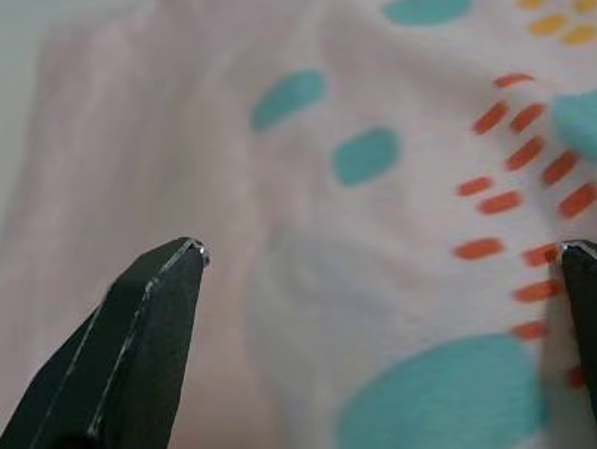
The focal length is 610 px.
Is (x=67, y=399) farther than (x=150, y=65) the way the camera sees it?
No

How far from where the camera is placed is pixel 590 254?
9.6 cm

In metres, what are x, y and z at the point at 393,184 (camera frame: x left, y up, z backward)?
(-0.020, 0.009, -0.129)

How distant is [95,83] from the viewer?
0.253 meters

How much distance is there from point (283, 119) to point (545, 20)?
0.234 feet

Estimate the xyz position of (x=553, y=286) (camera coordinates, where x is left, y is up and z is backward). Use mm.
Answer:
(-46, -11, -107)

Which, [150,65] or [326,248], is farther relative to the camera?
[150,65]

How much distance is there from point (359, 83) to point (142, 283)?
3.25 inches

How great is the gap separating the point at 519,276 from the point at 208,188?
0.261ft

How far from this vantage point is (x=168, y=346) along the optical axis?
9.5 centimetres

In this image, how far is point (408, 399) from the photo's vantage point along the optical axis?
0.100 metres

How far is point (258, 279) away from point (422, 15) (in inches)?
3.31

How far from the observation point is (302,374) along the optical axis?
109 mm

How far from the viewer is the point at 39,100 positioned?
0.891ft

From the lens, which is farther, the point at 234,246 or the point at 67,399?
the point at 234,246

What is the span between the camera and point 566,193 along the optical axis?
11.6cm

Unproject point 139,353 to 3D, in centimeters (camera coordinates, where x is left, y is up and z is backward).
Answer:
(2.1, -1.7, -8.3)

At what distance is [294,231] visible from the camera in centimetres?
13.0

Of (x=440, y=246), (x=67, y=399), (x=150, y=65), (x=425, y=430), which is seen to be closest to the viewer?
(x=67, y=399)

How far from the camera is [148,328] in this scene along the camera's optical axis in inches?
3.40

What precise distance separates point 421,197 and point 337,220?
18mm

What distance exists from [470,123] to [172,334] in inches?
3.07

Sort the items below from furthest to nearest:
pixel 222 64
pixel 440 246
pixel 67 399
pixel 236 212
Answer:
1. pixel 222 64
2. pixel 236 212
3. pixel 440 246
4. pixel 67 399
